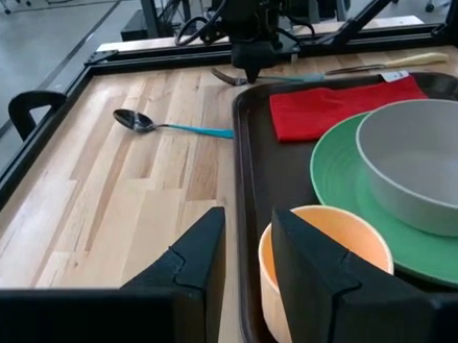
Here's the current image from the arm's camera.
how far to strafe and how far to raise or lower to aim at the cup at pixel (x=352, y=236)
Use m. A rough figure will do. Return JSON. Count right and up as positive.
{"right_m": 0.09, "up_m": -0.08}
Tell me how far into the scene the cup at pixel (x=352, y=236) sits, measured from the camera. Use m. A rough figure will do. Return JSON.
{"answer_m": 0.25}
